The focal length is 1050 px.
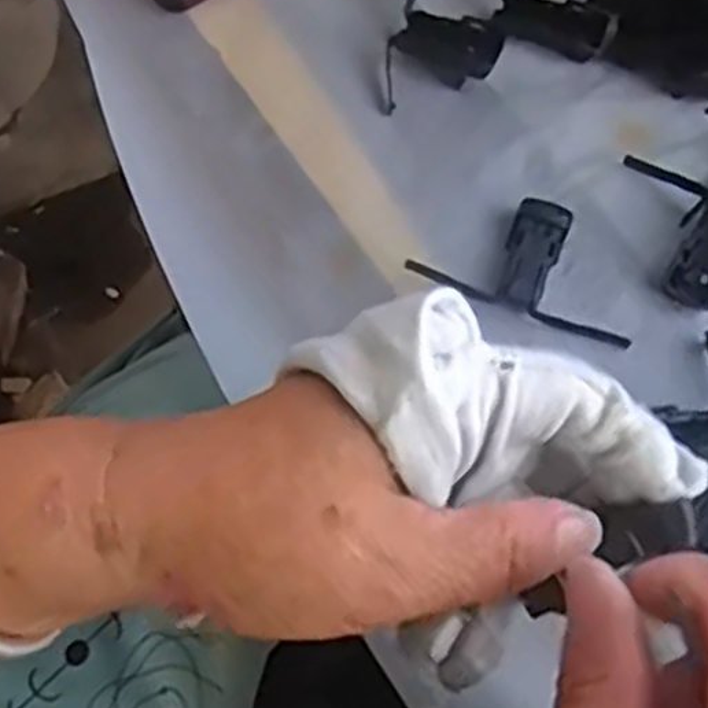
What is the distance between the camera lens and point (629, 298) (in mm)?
393

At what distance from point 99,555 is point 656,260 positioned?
0.247 metres

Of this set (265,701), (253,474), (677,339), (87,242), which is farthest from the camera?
(87,242)

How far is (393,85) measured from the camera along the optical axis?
43.2cm

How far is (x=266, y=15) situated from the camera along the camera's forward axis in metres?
0.451

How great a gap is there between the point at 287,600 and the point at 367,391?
0.049 m

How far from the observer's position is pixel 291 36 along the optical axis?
1.457 feet

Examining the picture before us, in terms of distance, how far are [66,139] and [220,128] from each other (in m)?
0.517

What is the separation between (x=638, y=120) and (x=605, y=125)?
0.046 feet

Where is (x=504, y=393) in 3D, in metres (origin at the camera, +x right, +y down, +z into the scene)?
(0.035, 0.009, 0.247)

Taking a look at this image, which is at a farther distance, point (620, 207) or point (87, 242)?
point (87, 242)

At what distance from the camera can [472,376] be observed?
0.799 ft

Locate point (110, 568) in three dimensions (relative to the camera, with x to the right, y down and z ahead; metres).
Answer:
(-0.055, 0.049, 0.242)

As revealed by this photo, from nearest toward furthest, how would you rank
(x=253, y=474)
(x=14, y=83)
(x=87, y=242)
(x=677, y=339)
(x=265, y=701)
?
1. (x=253, y=474)
2. (x=677, y=339)
3. (x=265, y=701)
4. (x=14, y=83)
5. (x=87, y=242)

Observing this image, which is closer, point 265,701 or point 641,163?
point 641,163

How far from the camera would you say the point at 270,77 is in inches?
17.10

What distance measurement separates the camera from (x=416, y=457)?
0.770 ft

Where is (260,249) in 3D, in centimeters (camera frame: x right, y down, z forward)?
(-3.7, -4.2, 41.5)

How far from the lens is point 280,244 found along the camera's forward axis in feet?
1.352

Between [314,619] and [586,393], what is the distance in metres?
0.082

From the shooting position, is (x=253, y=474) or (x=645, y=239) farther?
(x=645, y=239)

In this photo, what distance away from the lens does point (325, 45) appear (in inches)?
17.37

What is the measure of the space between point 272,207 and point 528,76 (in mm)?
122
